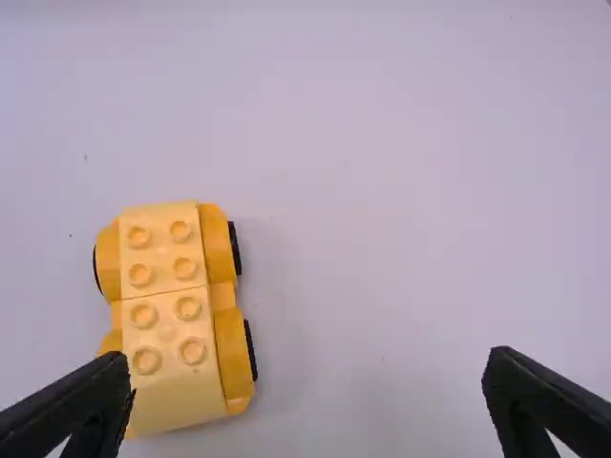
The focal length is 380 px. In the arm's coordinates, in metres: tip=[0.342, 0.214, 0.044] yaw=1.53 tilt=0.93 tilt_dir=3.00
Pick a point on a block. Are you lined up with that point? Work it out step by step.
Block: at (159, 236)
Spot straight below the gripper: (284, 393)
Gap right in the picture: about -0.055 m
Gap up in the picture: about 0.056 m
Picture right, in the arm's axes = (cos(yaw), sin(yaw)) = (cos(1.53), sin(1.53)) = (0.041, 0.999)
Picture up, in the arm's axes = (-sin(yaw), cos(yaw)) = (-0.999, 0.041)
Move = gap right * picture right + gap up * picture up = -0.055 * (0.041, 0.999) + 0.056 * (-0.999, 0.041) = (-0.058, -0.053) m
New position = tip + move = (0.342, 0.214) + (-0.058, -0.053) = (0.284, 0.161) m
Length of the move = sqrt((-0.058)^2 + (-0.053)^2) = 0.079 m
Lined up (within 0.02 m)? 0.079 >= 0.02, so no
